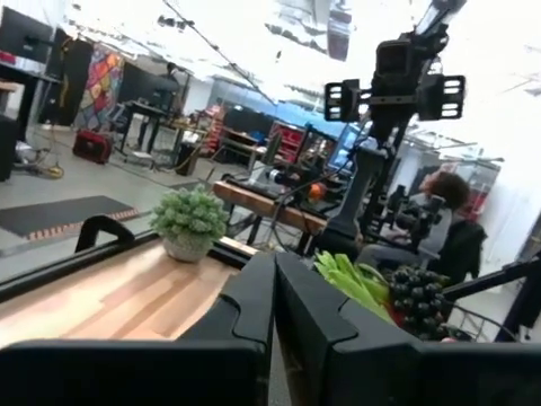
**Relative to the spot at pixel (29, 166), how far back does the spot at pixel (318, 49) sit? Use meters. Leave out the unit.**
1.41

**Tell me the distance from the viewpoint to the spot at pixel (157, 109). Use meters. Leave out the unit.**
5.30

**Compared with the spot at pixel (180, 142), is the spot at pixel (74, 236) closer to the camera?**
Yes

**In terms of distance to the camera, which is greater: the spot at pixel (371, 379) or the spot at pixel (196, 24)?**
spot at pixel (196, 24)

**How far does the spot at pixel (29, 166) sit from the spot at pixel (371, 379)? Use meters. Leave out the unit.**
4.47

